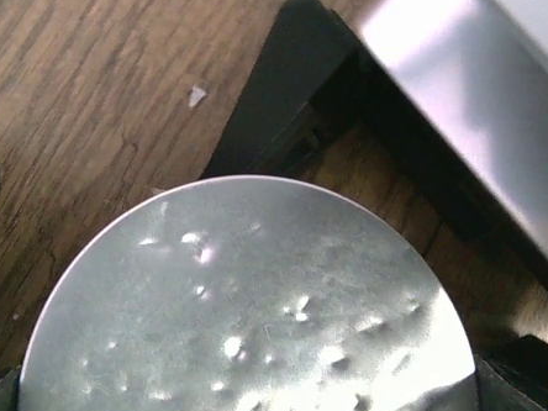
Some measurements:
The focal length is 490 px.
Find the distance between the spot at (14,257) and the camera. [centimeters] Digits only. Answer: 15.2
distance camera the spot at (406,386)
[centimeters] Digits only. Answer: 8.4
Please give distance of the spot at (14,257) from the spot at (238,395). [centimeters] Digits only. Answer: 10.7
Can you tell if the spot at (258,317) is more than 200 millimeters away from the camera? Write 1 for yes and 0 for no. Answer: 0
